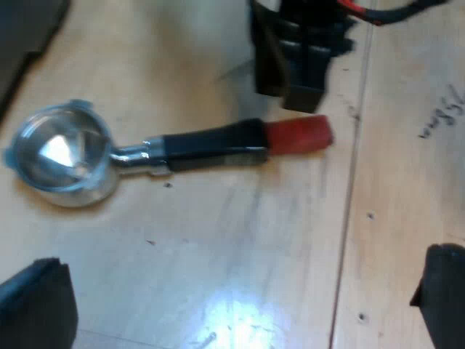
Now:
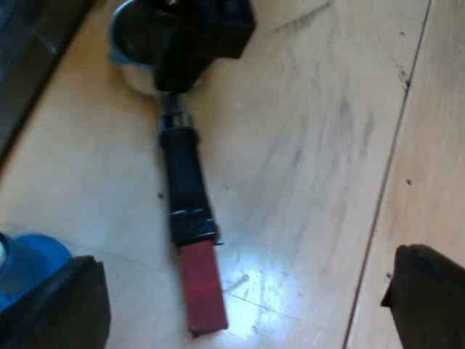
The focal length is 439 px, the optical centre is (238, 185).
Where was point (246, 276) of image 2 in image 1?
[213, 334]
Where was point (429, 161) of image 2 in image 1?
[388, 192]
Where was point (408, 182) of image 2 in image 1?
[370, 216]
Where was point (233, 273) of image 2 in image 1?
[199, 332]
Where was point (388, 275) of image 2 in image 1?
[360, 315]
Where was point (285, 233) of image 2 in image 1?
[251, 282]
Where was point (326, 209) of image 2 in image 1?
[291, 251]
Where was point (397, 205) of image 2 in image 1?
[361, 240]
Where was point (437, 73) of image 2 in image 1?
[385, 106]
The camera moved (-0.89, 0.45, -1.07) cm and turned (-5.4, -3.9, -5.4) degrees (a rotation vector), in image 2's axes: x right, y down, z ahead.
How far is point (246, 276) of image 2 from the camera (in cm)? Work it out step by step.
Match in image 1: (213, 334)
Lens distortion: small
With the camera's turn undone = (213, 334) rotated by (5.4, 3.9, 5.4) degrees = (232, 287)
Disparity in x = 232 − 246 = -14 px
Pixels from centre = 232 − 238 = -6 px
Depth = (focal length × move right − pixels from centre × move ahead) / disparity = (439 × (-0.89) − (-6) × (-1.07)) / (-14) = (-390.71 − 6.42) / (-14) = -397.13 / (-14) = 28.4 cm
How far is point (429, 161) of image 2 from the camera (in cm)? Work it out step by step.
Match in image 1: (388, 192)
Lens distortion: small
With the camera's turn undone = (388, 192) rotated by (5.4, 3.9, 5.4) degrees = (423, 166)
Disparity in x = 423 − 429 = -6 px, too small to triangulate
Depth by eye ≈ 32.3 cm
